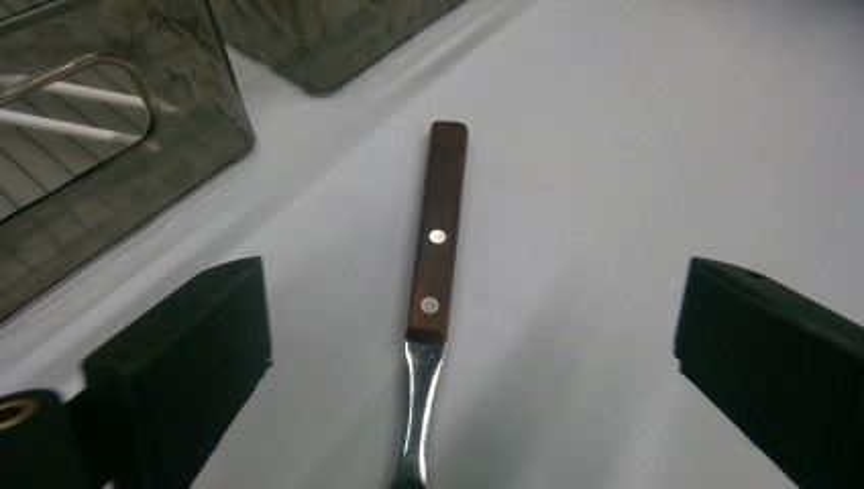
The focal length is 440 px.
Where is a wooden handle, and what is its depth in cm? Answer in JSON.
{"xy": [449, 139], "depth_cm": 18.4}
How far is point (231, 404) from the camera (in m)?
0.074
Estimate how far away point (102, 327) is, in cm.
14.4
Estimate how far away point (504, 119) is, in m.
0.209
